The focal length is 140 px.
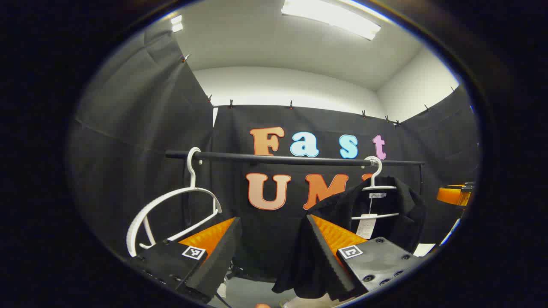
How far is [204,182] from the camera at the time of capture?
0.826m

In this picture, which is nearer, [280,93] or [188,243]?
[188,243]

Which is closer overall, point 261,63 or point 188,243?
point 188,243

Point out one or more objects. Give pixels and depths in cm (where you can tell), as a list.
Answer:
- black rail (278,159): 27.6 cm
- empty white hanger (171,199)
- black garment (406,214)

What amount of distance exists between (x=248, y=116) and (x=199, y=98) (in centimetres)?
47.3

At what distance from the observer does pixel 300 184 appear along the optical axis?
908 millimetres

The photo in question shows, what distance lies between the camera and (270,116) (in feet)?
3.773

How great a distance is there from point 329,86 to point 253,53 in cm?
153.6

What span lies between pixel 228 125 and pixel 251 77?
154.7 centimetres

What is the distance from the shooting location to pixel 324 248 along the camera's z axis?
0.073 meters

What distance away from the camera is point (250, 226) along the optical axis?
0.869 metres

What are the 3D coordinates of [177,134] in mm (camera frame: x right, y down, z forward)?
(-503, -132, 583)

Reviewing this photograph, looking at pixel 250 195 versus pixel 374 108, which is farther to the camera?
pixel 374 108

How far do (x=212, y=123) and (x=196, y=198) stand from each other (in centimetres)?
70.2

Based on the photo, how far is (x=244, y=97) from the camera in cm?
190.0

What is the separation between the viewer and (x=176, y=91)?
50.8 centimetres

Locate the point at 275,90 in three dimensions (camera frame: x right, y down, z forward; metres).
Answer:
(0.029, -1.206, 1.978)

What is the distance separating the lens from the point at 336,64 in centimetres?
185.8
